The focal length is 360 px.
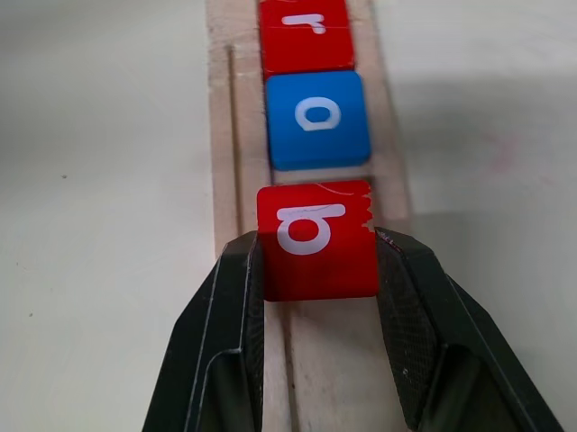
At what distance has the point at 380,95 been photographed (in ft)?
0.410

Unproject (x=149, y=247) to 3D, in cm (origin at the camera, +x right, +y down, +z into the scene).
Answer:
(-4.5, 1.1, 12.0)

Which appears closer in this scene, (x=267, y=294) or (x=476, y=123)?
(x=267, y=294)

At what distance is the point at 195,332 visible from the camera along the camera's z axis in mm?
62

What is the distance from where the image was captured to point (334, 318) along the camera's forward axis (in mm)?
107

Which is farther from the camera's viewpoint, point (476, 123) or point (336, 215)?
point (476, 123)

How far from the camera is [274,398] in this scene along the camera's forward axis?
0.335ft

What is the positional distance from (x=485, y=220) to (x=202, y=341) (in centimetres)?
9.9

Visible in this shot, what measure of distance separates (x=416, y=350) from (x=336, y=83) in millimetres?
88

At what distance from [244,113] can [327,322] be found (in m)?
0.075

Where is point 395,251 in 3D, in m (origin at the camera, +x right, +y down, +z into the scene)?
(0.025, 0.008, 0.081)

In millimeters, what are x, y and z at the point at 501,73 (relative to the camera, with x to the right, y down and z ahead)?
(79, -52, 128)

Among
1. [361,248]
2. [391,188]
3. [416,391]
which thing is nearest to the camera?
[416,391]

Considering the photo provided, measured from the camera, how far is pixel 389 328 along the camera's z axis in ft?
0.281

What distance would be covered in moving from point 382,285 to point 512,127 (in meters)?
0.081

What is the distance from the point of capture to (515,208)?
0.116 m

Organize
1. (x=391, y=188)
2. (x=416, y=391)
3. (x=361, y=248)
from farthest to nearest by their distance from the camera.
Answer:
(x=391, y=188) > (x=361, y=248) > (x=416, y=391)

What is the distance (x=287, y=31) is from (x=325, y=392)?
0.120 metres

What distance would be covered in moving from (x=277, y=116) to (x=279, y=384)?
3.28 inches

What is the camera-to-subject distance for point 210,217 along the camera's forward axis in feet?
0.395

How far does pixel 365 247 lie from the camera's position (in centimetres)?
9.3

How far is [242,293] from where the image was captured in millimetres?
68

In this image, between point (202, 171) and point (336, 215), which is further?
point (202, 171)
